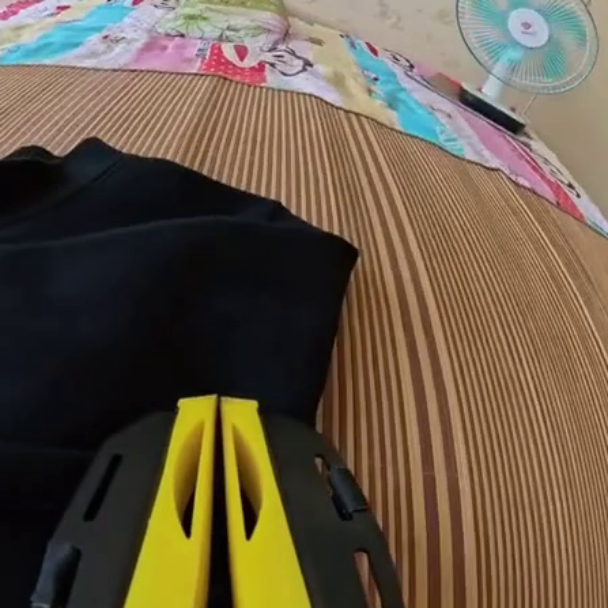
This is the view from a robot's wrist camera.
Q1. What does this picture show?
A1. A gripper with yellow fingers is held near a black piece of fabric on a brown striped surface, with a colorful patterned cloth and a fan in the background.

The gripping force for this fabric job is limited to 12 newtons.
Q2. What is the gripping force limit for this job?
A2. The gripping force limit is 12 newtons.

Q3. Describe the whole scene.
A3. A black garment or cloth lies on a surface with brown and tan stripes, and a gripper with yellow fingers reaches in from the bottom. Along the far side is a multicolored cloth with cartoon prints. A fan with teal blades stands at the upper right in front of a beige wall.

Q4. i need the depth for the bamboo-matted bed at [516, 401]
(Unit: cm)
A4. 26.4 centimetres.

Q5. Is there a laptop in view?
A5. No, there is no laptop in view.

